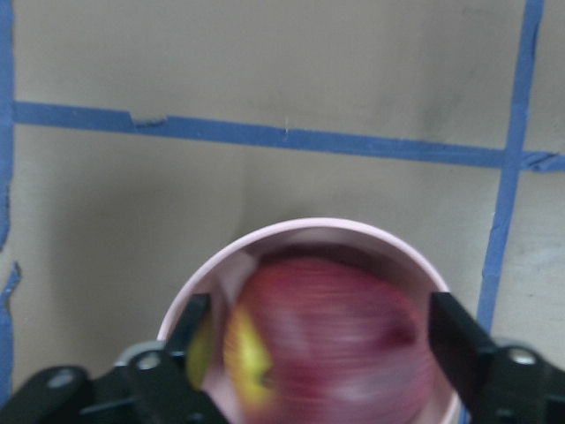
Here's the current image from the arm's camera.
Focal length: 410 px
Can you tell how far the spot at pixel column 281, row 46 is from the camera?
~19.2 cm
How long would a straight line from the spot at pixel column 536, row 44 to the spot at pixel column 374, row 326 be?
~16.2 cm
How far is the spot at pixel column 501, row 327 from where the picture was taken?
~22.5 cm
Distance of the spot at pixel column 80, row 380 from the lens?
~9.7 cm
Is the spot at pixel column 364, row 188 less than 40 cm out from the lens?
Yes
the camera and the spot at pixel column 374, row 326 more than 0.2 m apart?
No
